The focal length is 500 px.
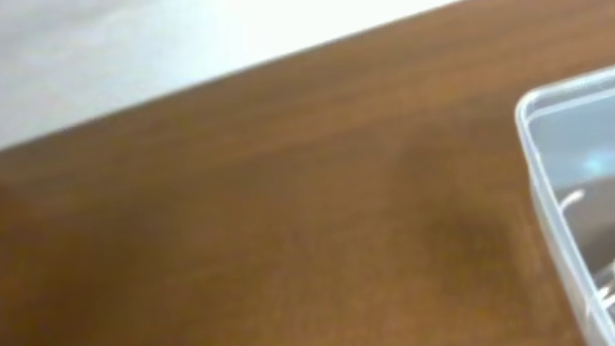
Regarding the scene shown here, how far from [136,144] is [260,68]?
0.558 ft

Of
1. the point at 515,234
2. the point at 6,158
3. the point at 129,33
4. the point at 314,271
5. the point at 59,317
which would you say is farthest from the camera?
the point at 6,158

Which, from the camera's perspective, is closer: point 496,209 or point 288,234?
point 496,209

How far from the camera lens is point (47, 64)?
0.618 metres

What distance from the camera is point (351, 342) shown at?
357 millimetres

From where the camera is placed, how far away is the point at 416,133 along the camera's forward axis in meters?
0.462

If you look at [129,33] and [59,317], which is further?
[129,33]

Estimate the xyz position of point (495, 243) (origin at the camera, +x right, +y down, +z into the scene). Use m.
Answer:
(0.141, 0.053, 0.365)

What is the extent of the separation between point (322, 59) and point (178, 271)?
11.20 inches

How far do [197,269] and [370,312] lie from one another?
0.556 ft

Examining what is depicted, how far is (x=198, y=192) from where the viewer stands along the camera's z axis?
517 millimetres

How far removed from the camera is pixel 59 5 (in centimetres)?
56.6

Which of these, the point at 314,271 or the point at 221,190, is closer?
the point at 314,271

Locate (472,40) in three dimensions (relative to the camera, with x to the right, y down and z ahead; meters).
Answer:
(0.169, -0.135, 0.514)

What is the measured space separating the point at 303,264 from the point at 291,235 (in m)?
0.035

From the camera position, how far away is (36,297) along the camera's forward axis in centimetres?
50.4

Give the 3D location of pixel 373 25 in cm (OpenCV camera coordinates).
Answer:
(7.7, -16.9, 58.7)

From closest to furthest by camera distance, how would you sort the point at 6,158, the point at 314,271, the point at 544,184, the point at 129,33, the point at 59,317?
the point at 544,184 < the point at 314,271 < the point at 59,317 < the point at 129,33 < the point at 6,158

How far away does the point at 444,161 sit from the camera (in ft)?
1.413

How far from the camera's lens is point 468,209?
1.285ft

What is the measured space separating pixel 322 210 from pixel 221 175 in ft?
0.423

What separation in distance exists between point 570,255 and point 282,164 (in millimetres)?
304

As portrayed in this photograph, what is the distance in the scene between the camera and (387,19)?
0.583 meters
